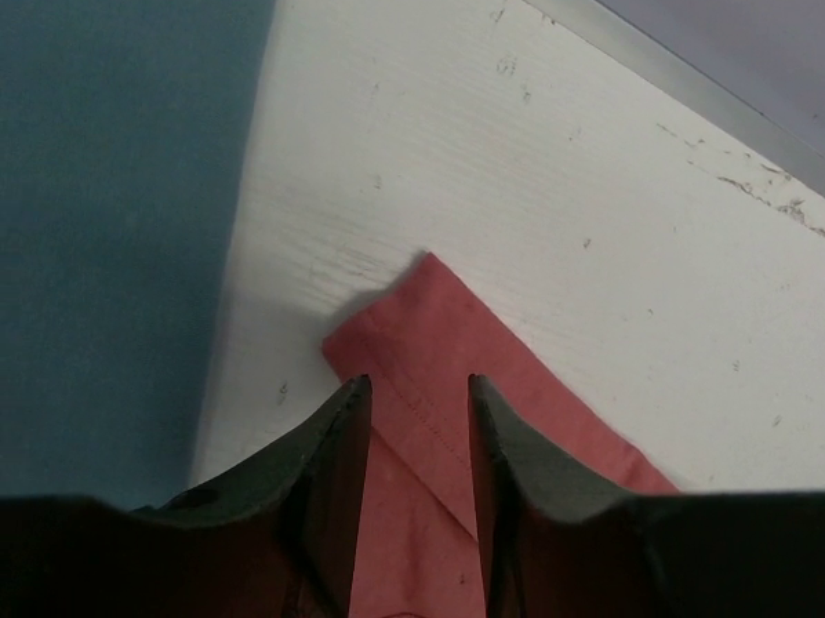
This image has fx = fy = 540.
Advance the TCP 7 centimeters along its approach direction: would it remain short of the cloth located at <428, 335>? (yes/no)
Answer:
No.
